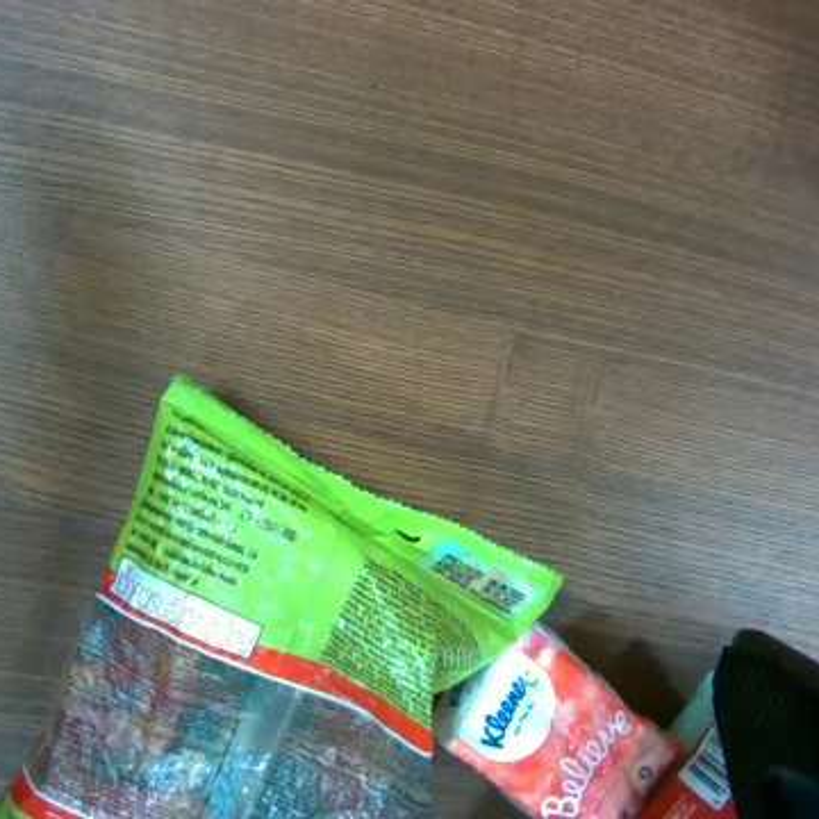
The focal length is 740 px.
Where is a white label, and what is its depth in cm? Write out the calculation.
Location: (180, 610)
Opposite edges: (116, 576), (254, 646)
Span in the image = √((254 − 116)² + (646 − 576)²) = 155 px
Actual span ≈ 4.8 cm
Depth = focal length × actual span / span in the image = 740 × 4.8 / 155 = 22.9 cm
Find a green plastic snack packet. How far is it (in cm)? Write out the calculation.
Location: (308, 604)
Opposite edges: (98, 600), (428, 773)
Span in the image = √((428 − 98)² + (773 − 600)²) = 373 px
Actual span ≈ 11.4 cm
Depth = focal length × actual span / span in the image = 740 × 11.4 / 373 = 22.6 cm
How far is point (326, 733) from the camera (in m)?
0.229
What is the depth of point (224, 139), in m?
0.262
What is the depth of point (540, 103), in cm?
28.1
